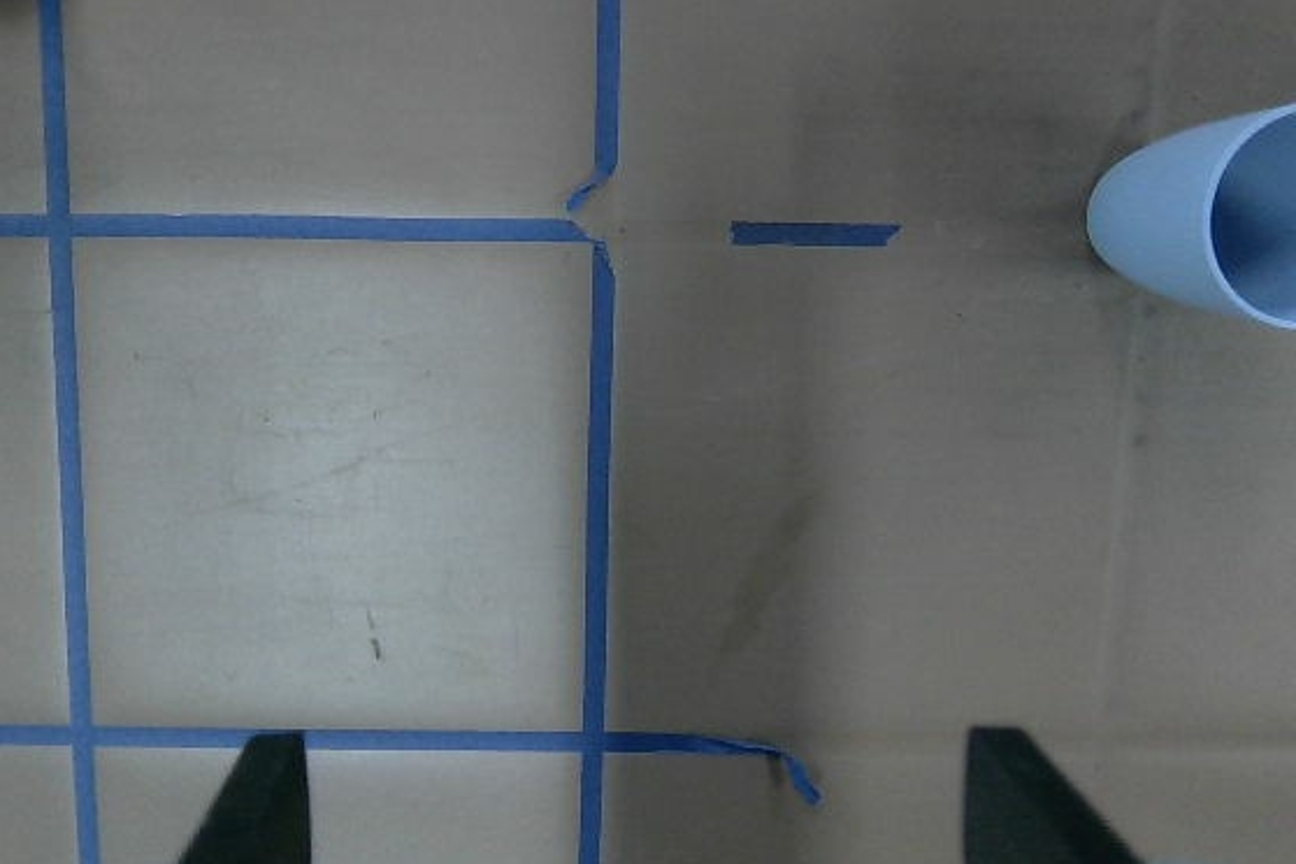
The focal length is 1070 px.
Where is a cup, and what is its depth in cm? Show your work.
Position in the image: (1194, 212)
Edges: (1191, 128), (1191, 305)
Apparent size = 305 - 128 = 177 px
True size ~ 6.7 cm
Depth = focal length * true size / apparent size = 1070 * 6.7 / 177 = 40.5 cm
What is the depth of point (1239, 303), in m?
0.370
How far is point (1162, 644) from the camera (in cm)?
49.7
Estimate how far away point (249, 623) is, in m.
0.494
